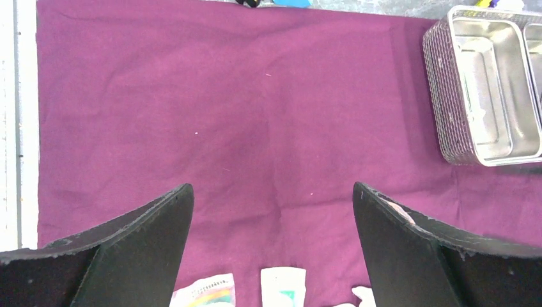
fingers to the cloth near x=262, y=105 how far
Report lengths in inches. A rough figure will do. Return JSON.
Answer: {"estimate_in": 10}
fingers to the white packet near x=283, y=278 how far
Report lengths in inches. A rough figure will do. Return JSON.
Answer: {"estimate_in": 10}
